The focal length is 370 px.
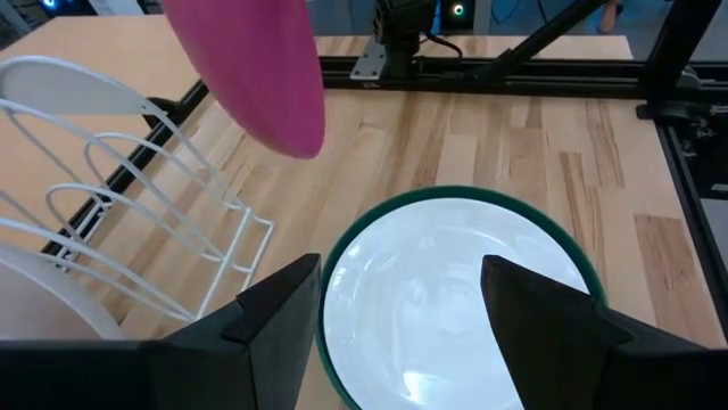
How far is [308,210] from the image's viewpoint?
474 millimetres

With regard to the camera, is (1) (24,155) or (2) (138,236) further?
(1) (24,155)

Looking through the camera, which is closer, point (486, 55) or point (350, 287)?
point (350, 287)

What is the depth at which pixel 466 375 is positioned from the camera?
0.309 metres

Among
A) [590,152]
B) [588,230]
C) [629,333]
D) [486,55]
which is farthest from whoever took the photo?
[486,55]

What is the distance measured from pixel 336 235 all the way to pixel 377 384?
0.181 meters

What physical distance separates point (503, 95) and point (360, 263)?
374 mm

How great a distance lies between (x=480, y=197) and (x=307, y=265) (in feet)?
1.056

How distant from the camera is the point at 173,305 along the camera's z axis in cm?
39.2

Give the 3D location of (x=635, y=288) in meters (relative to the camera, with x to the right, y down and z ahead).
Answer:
(0.258, 0.077, 0.352)

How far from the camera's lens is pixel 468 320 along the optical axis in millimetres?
338

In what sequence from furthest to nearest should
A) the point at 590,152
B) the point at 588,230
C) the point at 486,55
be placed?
1. the point at 486,55
2. the point at 590,152
3. the point at 588,230

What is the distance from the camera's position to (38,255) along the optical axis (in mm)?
273

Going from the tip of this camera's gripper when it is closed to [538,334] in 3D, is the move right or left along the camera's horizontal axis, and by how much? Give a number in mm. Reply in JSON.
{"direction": "right", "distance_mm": 25}

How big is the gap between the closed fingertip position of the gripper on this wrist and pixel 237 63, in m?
0.157

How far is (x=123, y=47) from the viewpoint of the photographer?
93.6 centimetres

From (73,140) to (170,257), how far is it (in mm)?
413

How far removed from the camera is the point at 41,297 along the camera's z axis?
0.870 ft

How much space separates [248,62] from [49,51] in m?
1.160

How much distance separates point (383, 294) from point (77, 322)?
0.822 ft

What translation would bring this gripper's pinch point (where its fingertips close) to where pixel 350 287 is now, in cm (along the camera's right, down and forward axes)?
(-2.6, 5.9, 25.3)

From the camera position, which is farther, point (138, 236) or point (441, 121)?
point (441, 121)

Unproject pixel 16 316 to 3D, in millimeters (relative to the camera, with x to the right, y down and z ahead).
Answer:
(-260, 80, 270)

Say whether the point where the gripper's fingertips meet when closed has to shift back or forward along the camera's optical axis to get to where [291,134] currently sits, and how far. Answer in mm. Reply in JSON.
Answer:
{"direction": "forward", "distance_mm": 127}

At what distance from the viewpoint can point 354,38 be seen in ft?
2.472

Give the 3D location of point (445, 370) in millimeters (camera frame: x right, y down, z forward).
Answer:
(67, 139, 314)

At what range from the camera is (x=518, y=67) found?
0.565 m
